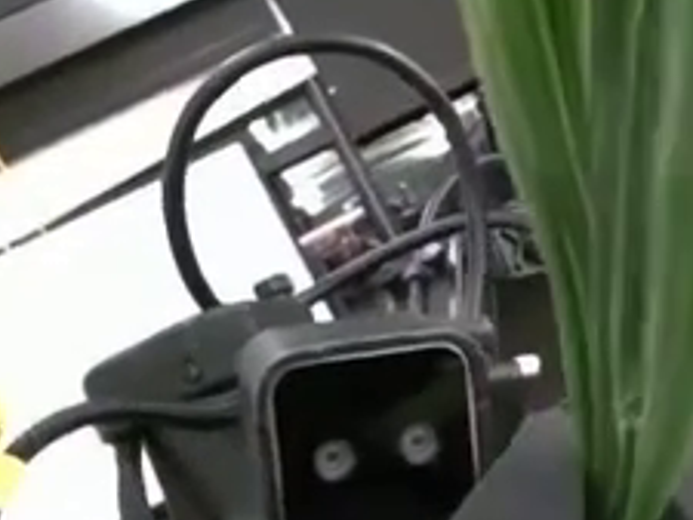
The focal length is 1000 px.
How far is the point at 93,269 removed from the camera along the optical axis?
322.4 cm

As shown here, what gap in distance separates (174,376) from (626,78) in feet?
0.66

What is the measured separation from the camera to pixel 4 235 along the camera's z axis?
11.087 feet

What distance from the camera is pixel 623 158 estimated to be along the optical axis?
0.07 metres

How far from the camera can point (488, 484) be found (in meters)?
0.08

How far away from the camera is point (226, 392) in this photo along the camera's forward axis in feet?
0.84

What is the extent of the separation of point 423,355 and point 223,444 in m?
0.07

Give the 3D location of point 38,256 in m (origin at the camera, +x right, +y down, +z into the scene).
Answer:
(-0.904, -0.007, 3.225)

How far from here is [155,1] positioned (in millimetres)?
3366

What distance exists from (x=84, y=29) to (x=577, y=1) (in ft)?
11.39

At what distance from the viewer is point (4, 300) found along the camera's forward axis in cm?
323.3

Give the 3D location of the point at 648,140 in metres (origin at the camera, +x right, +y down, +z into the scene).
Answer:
(0.022, -0.009, 0.072)

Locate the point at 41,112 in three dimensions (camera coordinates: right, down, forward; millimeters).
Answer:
(-944, -468, 3413)

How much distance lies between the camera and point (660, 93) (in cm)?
7.0

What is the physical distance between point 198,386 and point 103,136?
3.25 m

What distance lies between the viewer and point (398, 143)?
3.50 m
